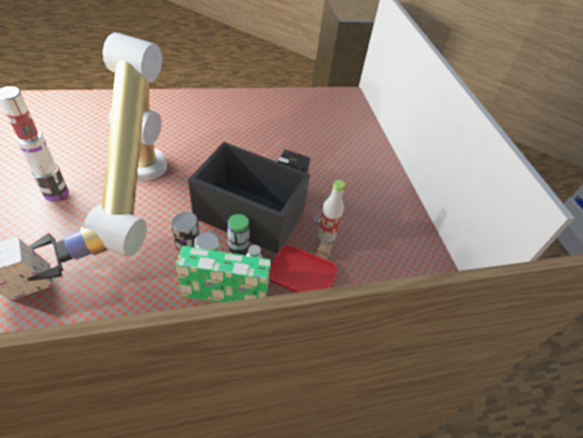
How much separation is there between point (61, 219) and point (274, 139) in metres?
0.781

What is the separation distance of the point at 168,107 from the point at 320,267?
94.2 centimetres

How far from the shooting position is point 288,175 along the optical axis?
130.5cm

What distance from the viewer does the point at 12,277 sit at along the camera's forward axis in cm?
103.0

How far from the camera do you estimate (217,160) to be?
52.12 inches

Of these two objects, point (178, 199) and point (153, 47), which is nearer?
point (153, 47)

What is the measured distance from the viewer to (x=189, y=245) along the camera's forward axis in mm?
1224

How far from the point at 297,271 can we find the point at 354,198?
0.383 meters

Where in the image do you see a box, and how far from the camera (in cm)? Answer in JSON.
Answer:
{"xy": [221, 276], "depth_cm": 105.7}

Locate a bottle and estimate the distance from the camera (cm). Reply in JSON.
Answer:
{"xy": [331, 213], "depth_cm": 122.8}

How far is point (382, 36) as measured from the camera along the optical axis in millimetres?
1695

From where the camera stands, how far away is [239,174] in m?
1.398

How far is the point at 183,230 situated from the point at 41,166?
17.79 inches

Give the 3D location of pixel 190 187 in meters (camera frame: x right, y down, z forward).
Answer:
(-0.292, -0.090, 1.238)

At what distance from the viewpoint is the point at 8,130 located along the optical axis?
5.005 feet

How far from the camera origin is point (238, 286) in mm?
1085

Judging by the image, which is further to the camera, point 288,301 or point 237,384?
point 237,384

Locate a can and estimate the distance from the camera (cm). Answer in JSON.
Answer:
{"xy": [184, 229], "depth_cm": 117.1}

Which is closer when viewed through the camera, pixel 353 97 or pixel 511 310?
pixel 511 310

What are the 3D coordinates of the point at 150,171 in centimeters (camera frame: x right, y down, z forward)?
(-46.7, -15.6, 141.2)
